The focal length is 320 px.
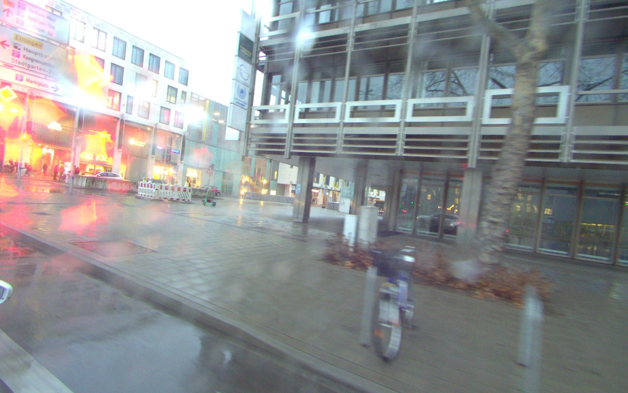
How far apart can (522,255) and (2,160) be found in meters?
55.9

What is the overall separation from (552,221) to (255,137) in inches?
1028

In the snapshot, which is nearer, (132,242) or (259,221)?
(132,242)

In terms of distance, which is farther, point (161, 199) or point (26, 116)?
point (26, 116)

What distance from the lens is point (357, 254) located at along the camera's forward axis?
289 inches

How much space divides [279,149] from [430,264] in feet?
34.0

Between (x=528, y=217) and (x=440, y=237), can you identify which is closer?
(x=440, y=237)

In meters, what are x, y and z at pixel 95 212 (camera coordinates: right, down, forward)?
(-7.96, 0.26, 11.70)

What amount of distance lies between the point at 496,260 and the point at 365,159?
788 cm

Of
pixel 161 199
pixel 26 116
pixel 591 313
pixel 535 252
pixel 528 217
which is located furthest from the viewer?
pixel 26 116

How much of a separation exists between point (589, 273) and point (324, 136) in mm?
10698

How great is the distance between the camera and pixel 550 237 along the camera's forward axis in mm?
27275

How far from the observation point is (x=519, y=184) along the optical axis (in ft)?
22.3

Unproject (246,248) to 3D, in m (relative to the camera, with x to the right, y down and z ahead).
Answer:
(-1.68, 1.00, 7.87)

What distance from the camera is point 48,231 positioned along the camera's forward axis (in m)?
7.09

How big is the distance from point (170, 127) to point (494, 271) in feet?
181

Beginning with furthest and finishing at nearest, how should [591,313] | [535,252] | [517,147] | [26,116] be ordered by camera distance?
[26,116]
[535,252]
[517,147]
[591,313]

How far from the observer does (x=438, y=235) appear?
15128mm

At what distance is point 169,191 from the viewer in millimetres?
21230

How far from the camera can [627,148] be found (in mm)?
9758

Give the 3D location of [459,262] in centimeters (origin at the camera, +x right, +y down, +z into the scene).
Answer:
(324, 124, 726)

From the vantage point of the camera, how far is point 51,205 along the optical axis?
12284 mm

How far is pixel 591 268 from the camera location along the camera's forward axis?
10979 millimetres
